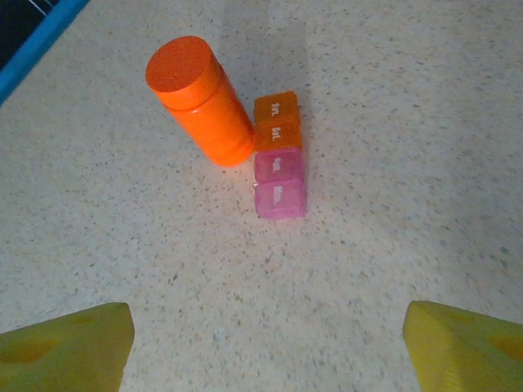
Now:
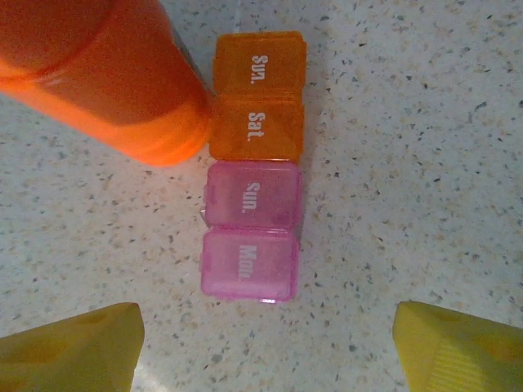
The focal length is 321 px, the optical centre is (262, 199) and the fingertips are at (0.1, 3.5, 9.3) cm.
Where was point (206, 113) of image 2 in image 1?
[252, 133]
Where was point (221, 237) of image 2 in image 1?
[264, 185]
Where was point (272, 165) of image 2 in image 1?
[286, 149]
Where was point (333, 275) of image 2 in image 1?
[326, 205]
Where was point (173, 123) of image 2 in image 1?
[238, 134]
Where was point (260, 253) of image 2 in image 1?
[283, 189]
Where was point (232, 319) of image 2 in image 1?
[274, 237]
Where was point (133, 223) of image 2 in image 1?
[217, 197]
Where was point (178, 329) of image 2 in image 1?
[245, 248]
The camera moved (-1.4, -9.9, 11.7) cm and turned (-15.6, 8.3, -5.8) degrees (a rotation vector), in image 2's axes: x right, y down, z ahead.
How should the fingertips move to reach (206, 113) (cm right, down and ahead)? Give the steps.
Same point in image 1: (252, 133)
Lens distortion: small
Corrected for the turn = (252, 133) rotated by (15.6, -8.3, 5.8) degrees = (214, 29)
Disparity in y = 29 - 113 = -84 px
Pixels from centre = 29 - 199 = -170 px
Depth = (focal length * move down - pixels from centre * move ahead) / disparity = (321 * (-9.9) - (-170) * 11.7) / (-84) = (-3177.9 - (-1989)) / (-84) = -1188.9 / (-84) = 14.2 cm
Right of the camera = (x - centre x) * depth / focal length = (206 - 262) * 14.2 / 321 = -2.5 cm
Down from the camera = (y - centre y) * depth / focal length = (113 - 199) * 14.2 / 321 = -3.8 cm
From the fingertips = (right, down, depth) - fingertips = (-2.5, -3.8, 14.2) - (0.1, 3.5, 9.3) = (-2.6, -7.3, 4.9) cm
Would the fingertips close on that exact spot? no
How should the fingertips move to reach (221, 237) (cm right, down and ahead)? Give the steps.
Same point in image 1: (264, 185)
Lens distortion: small
Corrected for the turn = (264, 185) rotated by (15.6, -8.3, 5.8) degrees = (222, 91)
Disparity in y = 91 - 237 = -146 px
Pixels from centre = 91 - 199 = -108 px
Depth = (focal length * move down - pixels from centre * move ahead) / disparity = (321 * (-9.9) - (-108) * 11.7) / (-146) = (-3177.9 - (-1263.6)) / (-146) = -1914.3 / (-146) = 13.1 cm
Right of the camera = (x - centre x) * depth / focal length = (221 - 262) * 13.1 / 321 = -1.7 cm
Down from the camera = (y - centre y) * depth / focal length = (237 - 199) * 13.1 / 321 = 1.6 cm
From the fingertips = (right, down, depth) - fingertips = (-1.7, 1.6, 13.1) - (0.1, 3.5, 9.3) = (-1.8, -1.9, 3.8) cm
Would the fingertips close on that exact spot? no
